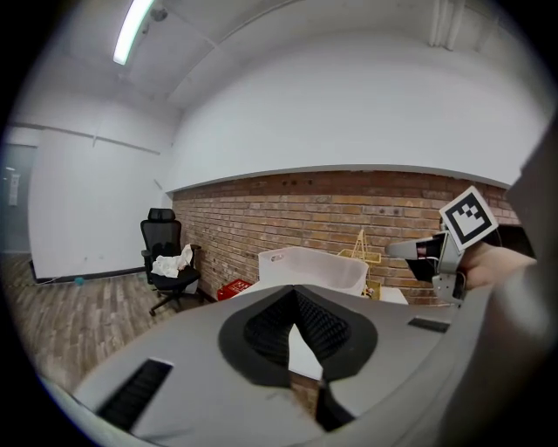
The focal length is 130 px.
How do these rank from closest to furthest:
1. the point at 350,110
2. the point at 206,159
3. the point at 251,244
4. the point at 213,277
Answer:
the point at 350,110 < the point at 251,244 < the point at 206,159 < the point at 213,277

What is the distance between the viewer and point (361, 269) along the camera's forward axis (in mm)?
409

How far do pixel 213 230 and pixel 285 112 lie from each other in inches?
49.34

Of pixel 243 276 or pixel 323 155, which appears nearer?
pixel 323 155

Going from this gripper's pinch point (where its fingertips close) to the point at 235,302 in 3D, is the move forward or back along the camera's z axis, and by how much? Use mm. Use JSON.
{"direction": "back", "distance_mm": 33}

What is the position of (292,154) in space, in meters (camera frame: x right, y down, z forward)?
(0.045, -0.400, 0.742)

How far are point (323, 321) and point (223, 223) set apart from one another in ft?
4.224

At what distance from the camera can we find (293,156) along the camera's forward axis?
740 mm

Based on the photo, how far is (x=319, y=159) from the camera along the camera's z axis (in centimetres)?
66.9

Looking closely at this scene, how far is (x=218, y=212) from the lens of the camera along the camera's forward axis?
124.3 cm

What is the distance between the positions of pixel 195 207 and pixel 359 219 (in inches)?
68.56

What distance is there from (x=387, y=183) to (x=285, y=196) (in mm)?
644

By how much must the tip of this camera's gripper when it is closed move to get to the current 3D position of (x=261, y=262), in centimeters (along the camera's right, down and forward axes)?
(-9.0, 9.8, 34.7)

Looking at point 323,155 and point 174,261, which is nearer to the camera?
point 323,155

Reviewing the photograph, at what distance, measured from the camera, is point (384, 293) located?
0.544m

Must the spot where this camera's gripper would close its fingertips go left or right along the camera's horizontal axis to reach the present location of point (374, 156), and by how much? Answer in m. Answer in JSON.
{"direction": "right", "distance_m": 0.437}

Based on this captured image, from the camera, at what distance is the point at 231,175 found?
97.7cm

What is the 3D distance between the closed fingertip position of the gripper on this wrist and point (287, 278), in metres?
0.279

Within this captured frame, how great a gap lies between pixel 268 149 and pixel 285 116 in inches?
10.60

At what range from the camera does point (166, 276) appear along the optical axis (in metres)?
1.003

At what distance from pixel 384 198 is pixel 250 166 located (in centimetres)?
88.7

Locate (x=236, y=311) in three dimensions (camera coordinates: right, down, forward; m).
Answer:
(-0.029, 0.054, 0.067)

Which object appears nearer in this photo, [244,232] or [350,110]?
[350,110]

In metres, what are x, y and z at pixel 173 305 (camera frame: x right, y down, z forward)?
(-1.280, 0.970, 1.076)

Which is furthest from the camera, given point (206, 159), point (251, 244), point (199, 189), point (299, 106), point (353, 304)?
point (199, 189)

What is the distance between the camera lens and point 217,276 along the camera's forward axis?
1.249 meters

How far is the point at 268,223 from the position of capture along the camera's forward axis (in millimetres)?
962
